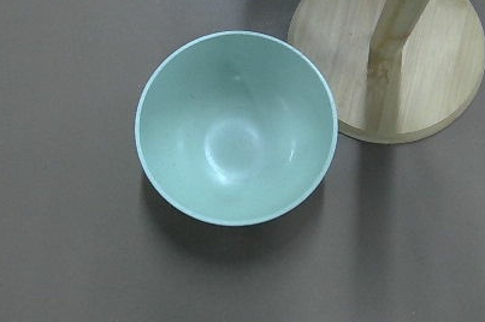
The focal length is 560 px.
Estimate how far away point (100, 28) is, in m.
0.456
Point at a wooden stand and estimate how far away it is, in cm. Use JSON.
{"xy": [391, 34], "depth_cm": 38.2}
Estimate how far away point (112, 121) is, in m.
0.435
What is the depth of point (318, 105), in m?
0.381
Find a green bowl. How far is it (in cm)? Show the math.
Position in the image: (236, 113)
Endpoints: (165, 199), (306, 58)
Apparent span = √((306 - 165)² + (199 - 58)²) = 199 px
Real span ≈ 13.4 cm
Depth = focal length × real span / apparent span = 560 × 13.4 / 199 = 37.7 cm
